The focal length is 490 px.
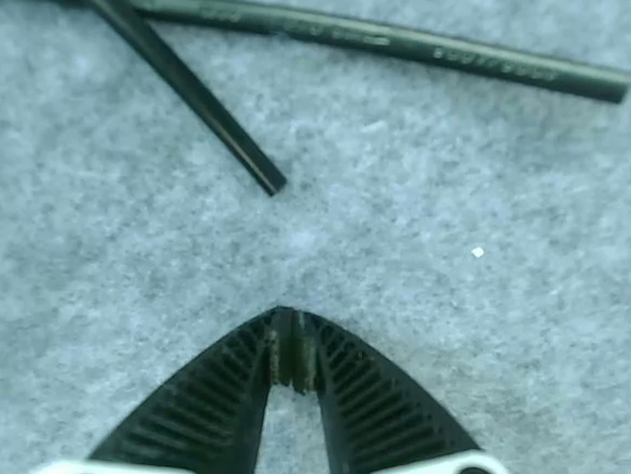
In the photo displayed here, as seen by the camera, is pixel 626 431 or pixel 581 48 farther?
pixel 626 431

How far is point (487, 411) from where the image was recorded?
0.396 feet

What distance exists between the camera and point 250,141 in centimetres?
9.5

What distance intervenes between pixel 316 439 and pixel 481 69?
0.317 feet

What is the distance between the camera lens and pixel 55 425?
0.135 meters

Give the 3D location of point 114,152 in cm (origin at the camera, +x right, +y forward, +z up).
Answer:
(-4.0, 9.9, 1.7)

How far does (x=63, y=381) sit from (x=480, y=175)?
112mm

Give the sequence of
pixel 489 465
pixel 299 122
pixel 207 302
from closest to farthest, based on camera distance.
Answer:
pixel 489 465 < pixel 299 122 < pixel 207 302

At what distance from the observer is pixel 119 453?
0.262 ft

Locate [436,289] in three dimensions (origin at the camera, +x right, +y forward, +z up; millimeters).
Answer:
(26, 107, -11)

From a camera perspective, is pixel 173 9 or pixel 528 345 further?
pixel 528 345

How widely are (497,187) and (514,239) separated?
0.012 m

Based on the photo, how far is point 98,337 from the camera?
121 millimetres

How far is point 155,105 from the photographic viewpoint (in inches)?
3.73

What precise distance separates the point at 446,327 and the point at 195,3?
8.3 centimetres

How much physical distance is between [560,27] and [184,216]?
80 millimetres

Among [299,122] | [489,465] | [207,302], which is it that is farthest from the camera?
[207,302]

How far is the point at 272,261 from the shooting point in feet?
0.356

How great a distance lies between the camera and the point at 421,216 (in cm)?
10.0

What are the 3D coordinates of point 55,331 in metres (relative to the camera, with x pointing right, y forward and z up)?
(-0.062, 0.121, -0.022)

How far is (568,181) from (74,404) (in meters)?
0.129

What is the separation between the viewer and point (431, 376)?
118mm

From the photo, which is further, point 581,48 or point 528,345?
point 528,345
